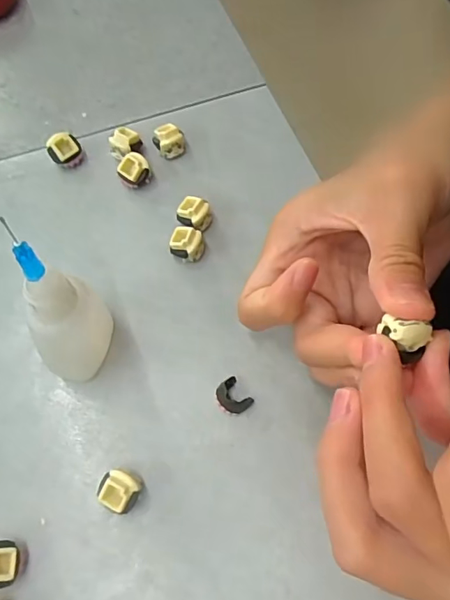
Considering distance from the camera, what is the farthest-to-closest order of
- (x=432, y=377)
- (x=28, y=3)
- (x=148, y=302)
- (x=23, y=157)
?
(x=28, y=3)
(x=23, y=157)
(x=148, y=302)
(x=432, y=377)

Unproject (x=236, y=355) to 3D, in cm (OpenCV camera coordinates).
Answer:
(0.5, 2.6, 23.2)

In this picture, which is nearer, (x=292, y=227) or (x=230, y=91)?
(x=292, y=227)

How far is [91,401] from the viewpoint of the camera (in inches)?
8.73

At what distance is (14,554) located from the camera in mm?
189

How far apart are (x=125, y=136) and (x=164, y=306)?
9.3 centimetres

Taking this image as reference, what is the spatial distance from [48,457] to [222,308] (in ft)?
0.334

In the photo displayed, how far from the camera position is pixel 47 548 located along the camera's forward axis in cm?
19.8

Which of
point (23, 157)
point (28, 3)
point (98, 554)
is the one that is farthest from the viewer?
point (28, 3)

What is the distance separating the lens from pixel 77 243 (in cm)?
25.3

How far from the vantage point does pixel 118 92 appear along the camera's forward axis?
0.957ft

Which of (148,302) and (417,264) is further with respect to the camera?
(148,302)

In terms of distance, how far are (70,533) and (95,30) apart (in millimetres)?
284

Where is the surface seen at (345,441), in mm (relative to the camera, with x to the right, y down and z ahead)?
(35, 41, 146)

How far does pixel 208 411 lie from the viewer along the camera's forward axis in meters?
0.222

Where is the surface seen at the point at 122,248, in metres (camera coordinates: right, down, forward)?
(-0.052, -0.026, 0.254)

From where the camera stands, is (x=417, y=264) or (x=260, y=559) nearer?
(x=417, y=264)

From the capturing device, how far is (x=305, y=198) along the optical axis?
21.4 centimetres

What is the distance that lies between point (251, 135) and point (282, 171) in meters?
0.030

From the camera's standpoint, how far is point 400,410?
14.2 centimetres

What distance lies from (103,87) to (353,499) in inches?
10.21

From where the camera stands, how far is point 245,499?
0.208 meters

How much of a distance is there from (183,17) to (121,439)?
0.843 feet
